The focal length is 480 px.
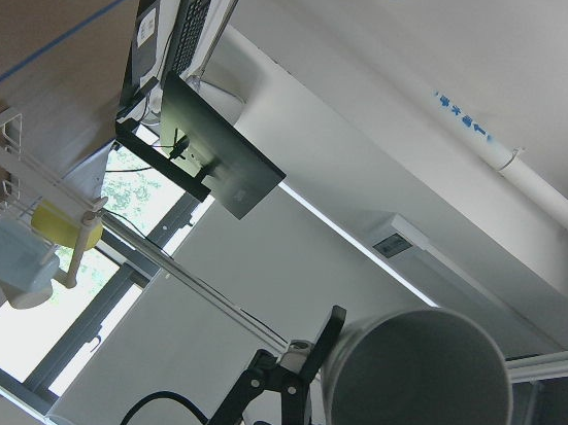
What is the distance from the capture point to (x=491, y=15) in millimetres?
2375

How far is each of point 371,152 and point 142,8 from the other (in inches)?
67.78

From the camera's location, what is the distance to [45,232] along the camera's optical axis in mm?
712

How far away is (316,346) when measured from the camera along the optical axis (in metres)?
0.282

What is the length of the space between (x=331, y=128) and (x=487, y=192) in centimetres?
88.1

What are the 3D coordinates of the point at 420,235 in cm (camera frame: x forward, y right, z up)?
(265.1, 74.7, -12.5)

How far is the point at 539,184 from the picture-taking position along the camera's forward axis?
98.45 inches

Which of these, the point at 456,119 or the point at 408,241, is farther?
the point at 408,241

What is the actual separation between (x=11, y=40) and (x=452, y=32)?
2446 millimetres

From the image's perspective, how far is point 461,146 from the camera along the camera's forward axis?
2.552 meters

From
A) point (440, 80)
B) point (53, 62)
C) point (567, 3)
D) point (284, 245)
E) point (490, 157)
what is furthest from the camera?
point (284, 245)

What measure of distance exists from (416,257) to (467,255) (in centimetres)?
28.0

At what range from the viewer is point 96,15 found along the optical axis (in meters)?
0.635

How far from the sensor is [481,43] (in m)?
2.492

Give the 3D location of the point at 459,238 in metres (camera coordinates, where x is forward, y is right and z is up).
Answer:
(2.553, 0.926, -0.137)

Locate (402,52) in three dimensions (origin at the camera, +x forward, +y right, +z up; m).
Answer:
(2.608, 0.636, 0.858)

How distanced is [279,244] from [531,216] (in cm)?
138.3

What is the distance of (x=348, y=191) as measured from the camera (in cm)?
271.7

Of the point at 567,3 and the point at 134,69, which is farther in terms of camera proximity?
the point at 567,3

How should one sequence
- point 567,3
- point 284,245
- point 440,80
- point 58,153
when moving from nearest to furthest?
point 58,153
point 567,3
point 440,80
point 284,245

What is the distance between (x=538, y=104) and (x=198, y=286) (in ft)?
7.079

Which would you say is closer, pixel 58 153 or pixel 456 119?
pixel 58 153

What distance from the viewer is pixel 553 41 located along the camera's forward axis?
2326 mm
